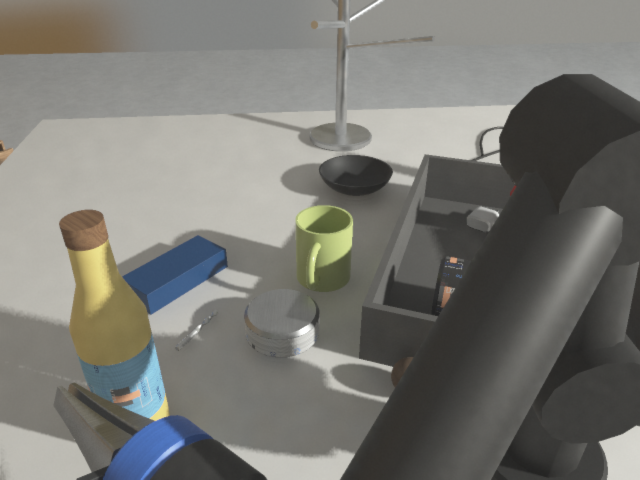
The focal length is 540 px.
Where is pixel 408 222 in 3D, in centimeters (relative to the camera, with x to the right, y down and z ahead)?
(12.2, -2.4, 73.8)

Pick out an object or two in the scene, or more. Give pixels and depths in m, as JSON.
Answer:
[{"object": "mug", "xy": [323, 247], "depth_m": 0.649}, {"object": "bowl", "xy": [355, 174], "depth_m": 0.957}]

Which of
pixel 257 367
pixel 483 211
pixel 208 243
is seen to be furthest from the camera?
pixel 483 211

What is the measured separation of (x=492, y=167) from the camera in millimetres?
833

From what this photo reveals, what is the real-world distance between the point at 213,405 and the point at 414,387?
317 mm

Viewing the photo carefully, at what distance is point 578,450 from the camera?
0.417 meters

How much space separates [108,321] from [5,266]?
418mm

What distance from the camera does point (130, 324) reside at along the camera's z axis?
420 mm

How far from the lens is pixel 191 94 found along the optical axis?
12.156 feet

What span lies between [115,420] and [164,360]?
0.744 ft

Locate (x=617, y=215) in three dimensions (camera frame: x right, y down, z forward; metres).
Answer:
(0.155, -0.013, 0.280)

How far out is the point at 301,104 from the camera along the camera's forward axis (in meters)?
3.543

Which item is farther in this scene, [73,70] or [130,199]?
[73,70]

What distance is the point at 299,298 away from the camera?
2.034 ft

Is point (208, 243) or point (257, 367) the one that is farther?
point (208, 243)

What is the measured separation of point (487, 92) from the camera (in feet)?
12.389

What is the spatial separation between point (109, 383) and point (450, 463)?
29.5 cm

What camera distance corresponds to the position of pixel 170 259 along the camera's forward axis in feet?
2.271
